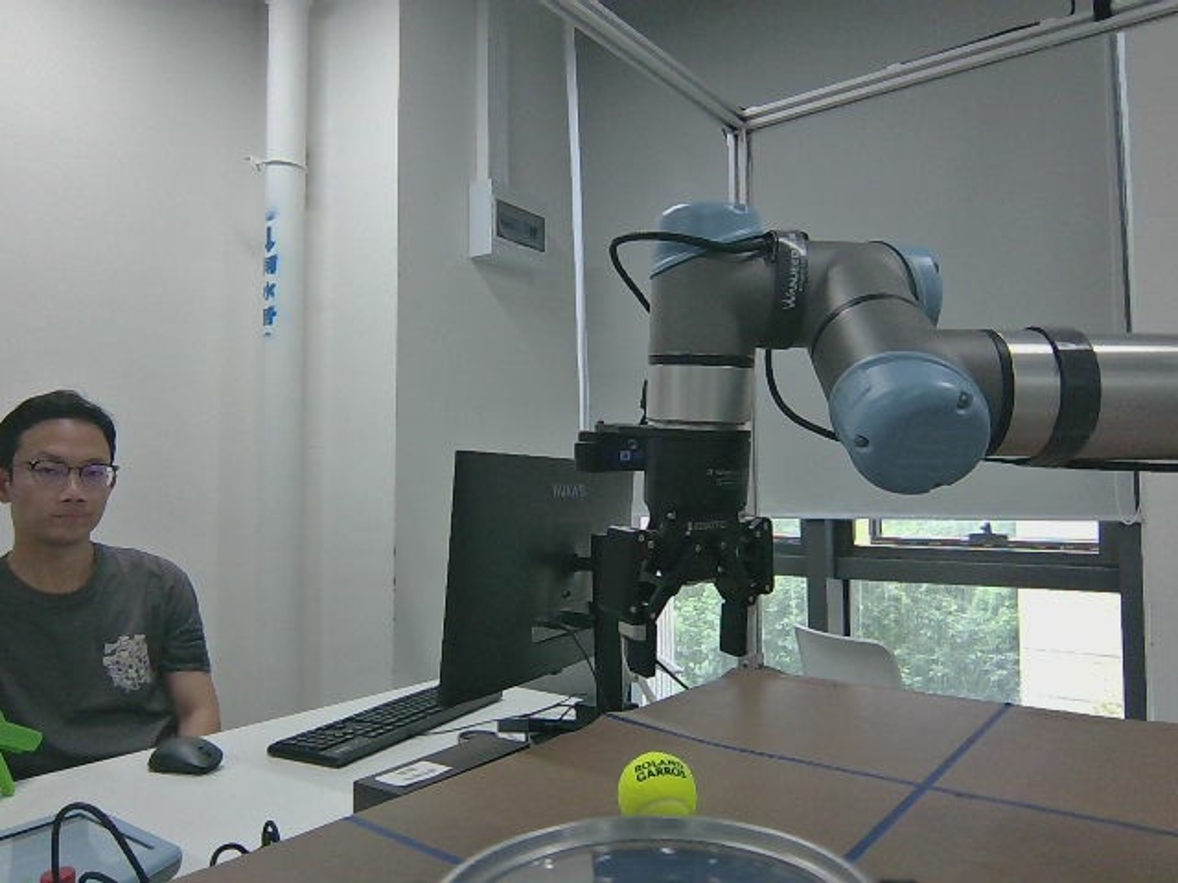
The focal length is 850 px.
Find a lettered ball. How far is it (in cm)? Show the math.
Pixel: (656, 786)
Opposite edges: (619, 783), (694, 783)
Apparent size = 694 − 619 = 75 px
Actual size ≈ 6.4 cm
Depth = focal length × actual size ÷ apparent size = 850 × 6.4 ÷ 75 = 72.5 cm
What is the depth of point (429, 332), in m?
2.582
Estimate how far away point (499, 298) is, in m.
2.832
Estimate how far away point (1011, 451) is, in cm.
50.3
